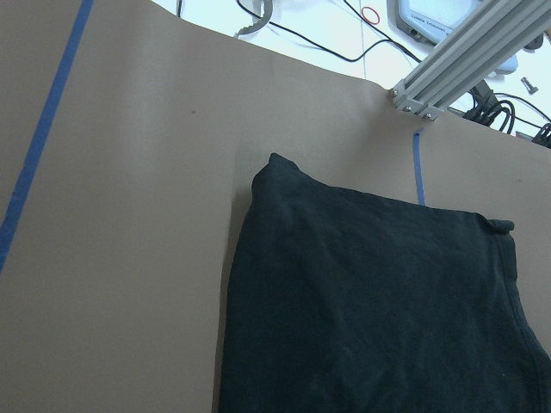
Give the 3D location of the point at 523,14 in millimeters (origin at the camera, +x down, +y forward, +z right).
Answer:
(-186, 379, 236)

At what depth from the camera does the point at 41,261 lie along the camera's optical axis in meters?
0.297

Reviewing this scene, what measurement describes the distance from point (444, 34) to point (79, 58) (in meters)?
0.683

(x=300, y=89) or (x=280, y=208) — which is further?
(x=300, y=89)

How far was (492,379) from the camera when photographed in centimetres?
41.1

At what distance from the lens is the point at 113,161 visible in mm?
348

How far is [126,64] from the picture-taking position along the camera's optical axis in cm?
38.9

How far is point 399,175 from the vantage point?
47.8cm

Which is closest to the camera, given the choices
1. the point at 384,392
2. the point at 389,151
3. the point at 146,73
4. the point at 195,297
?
the point at 195,297

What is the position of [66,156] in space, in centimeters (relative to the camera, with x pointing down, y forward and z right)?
(-4.4, 33.4, -17.4)

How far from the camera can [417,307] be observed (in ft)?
1.348

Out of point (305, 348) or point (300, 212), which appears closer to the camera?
point (305, 348)

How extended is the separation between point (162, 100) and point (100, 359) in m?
0.238

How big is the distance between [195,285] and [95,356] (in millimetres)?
90

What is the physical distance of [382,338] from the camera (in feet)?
1.251

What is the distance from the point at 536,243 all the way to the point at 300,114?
36.1 cm

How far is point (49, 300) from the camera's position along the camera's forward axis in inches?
11.41

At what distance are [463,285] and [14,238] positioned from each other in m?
0.435

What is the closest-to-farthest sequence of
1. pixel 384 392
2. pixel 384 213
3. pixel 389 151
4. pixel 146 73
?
pixel 384 392 < pixel 146 73 < pixel 384 213 < pixel 389 151

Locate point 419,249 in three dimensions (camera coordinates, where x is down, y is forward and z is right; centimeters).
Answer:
(4.5, 44.2, 15.8)

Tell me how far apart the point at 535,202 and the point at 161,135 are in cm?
51.2

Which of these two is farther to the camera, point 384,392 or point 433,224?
point 433,224

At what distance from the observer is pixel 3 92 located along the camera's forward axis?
333 mm
